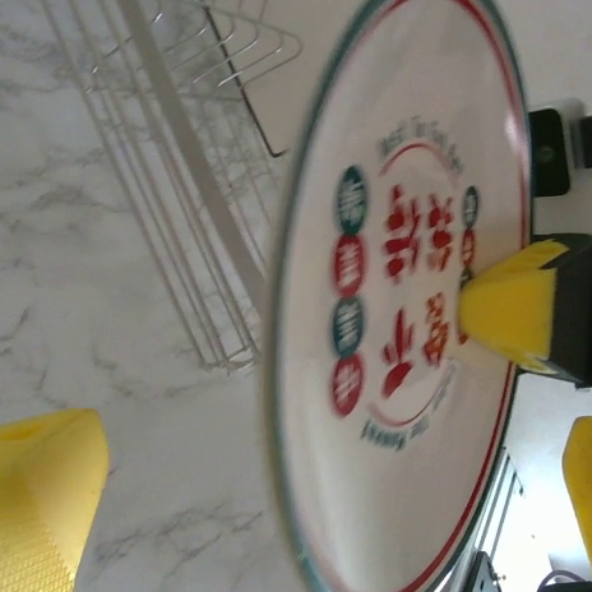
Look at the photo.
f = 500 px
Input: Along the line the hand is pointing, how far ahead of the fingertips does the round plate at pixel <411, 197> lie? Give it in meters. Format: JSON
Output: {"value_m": 0.070}
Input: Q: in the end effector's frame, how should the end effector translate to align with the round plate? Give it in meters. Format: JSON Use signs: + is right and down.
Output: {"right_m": 0.021, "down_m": -0.024}
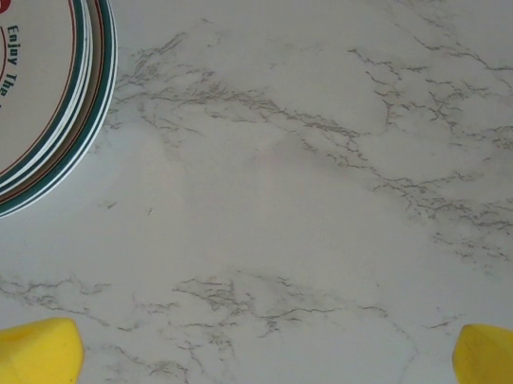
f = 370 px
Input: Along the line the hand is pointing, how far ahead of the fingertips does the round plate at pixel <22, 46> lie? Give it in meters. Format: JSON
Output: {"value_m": 0.155}
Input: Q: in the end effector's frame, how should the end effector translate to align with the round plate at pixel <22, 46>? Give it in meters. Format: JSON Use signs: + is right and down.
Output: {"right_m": -0.138, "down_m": -0.059}
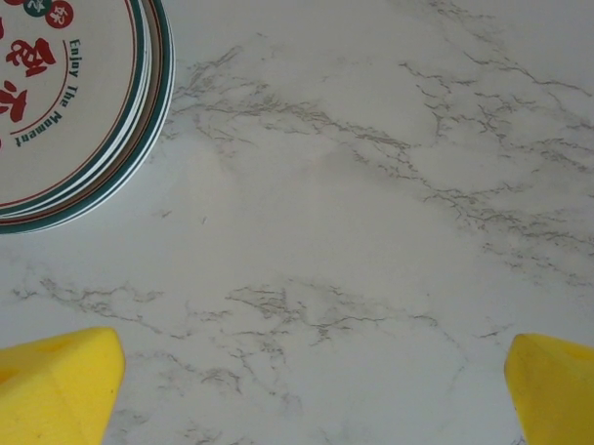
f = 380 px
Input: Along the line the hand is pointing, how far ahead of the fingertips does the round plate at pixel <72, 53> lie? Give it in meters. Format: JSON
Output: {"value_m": 0.169}
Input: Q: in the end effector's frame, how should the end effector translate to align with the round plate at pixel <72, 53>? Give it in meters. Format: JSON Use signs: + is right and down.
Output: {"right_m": -0.141, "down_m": -0.055}
